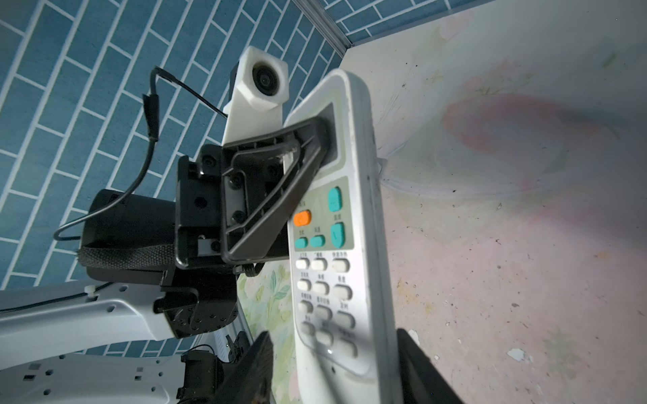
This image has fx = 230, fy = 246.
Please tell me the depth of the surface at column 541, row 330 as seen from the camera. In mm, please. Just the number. 204
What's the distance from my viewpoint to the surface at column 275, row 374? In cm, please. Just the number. 42.3
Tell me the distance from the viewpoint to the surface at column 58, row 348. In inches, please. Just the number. 7.6
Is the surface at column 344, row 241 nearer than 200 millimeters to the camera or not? yes
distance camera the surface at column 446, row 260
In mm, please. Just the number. 278
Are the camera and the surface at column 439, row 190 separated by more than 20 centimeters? yes
